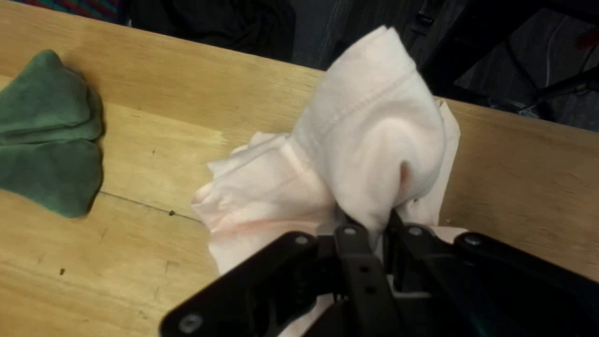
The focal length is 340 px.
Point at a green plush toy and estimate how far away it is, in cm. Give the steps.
Position in the image: (50, 106)
Edges: (51, 50), (51, 209)
Apparent size = 209 - 50 = 159 px
Physical size ≈ 12.6 cm
Distance from the camera = focal length * physical size / apparent size = 340 * 12.6 / 159 = 26.9 cm
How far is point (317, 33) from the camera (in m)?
1.135
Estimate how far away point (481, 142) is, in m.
0.255
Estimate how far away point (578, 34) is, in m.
1.021
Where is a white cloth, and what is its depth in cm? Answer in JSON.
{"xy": [365, 155], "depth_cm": 14.1}
